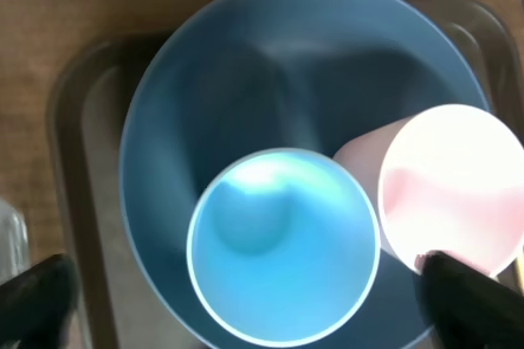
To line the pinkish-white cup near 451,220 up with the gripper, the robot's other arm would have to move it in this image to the left.
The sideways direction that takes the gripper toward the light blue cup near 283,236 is right.
